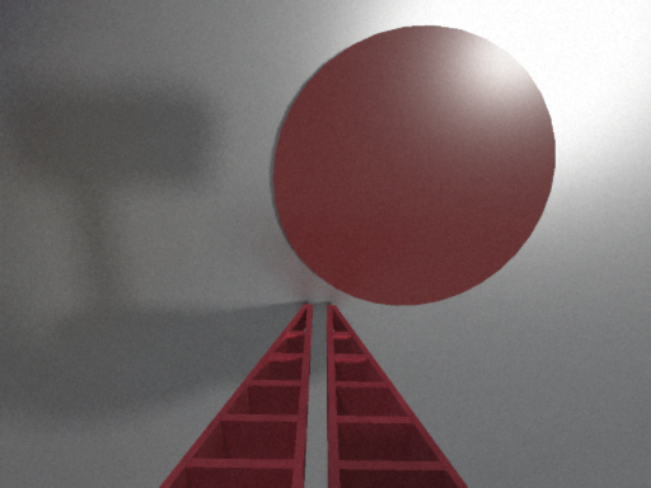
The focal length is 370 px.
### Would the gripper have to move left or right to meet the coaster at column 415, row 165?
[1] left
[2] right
[2] right

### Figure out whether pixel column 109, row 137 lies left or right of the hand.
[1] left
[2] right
[1] left

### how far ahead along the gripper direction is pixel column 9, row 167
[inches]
0.2 in.

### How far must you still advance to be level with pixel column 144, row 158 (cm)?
0.5 cm.

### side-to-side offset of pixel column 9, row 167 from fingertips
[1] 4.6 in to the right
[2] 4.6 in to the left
[2] 4.6 in to the left

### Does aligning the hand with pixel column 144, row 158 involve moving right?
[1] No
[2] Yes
[1] No

